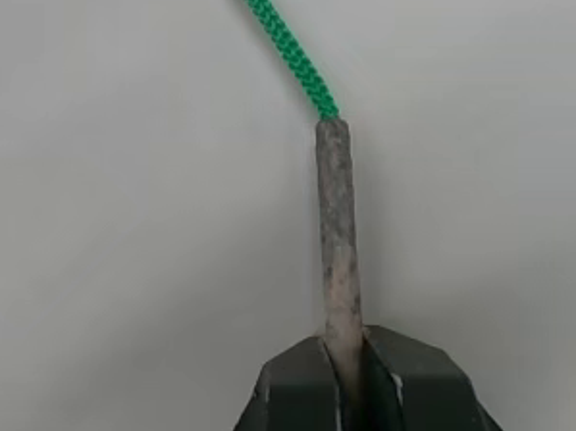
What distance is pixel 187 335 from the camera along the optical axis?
100mm

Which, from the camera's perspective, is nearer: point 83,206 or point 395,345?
point 395,345

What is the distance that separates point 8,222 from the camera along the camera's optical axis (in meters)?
0.100

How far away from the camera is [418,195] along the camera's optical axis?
0.332 feet

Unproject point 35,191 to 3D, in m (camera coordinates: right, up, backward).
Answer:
(-0.033, 0.003, -0.100)

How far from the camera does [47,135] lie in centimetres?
10.1

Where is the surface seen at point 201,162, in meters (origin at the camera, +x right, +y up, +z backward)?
(-0.011, 0.007, -0.101)

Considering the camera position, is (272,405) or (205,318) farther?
(205,318)

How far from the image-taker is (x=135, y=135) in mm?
101

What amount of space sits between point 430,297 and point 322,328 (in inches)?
0.59

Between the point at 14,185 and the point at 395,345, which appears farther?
the point at 14,185

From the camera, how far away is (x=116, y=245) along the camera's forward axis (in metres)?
0.100

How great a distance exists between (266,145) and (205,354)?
0.029 m

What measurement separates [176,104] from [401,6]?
0.105 feet

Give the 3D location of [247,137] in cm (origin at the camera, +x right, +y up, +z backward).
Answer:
(-0.5, 1.0, -10.1)

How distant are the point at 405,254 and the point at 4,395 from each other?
0.187 feet

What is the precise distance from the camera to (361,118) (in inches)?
3.98

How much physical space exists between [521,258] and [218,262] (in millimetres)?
40

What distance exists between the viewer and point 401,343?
0.264 feet

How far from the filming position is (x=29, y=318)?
0.327 ft

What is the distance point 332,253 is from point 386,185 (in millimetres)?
13
